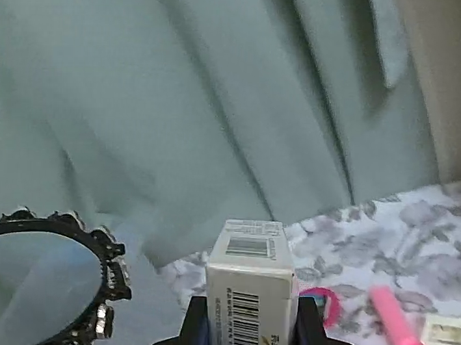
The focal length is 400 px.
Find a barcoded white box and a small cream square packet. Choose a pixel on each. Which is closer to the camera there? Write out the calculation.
Barcoded white box: pixel (255, 317), depth ≈ 10.4 cm
Small cream square packet: pixel (450, 334), depth ≈ 30.7 cm
Comparison: 10.4 < 30.7
Closer to the camera: barcoded white box
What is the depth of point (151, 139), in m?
0.49
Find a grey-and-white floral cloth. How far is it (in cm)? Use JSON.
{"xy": [377, 258], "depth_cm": 45.6}
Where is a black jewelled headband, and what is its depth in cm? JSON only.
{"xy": [32, 297], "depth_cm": 47.3}
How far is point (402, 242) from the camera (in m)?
0.46
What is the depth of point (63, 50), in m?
0.41
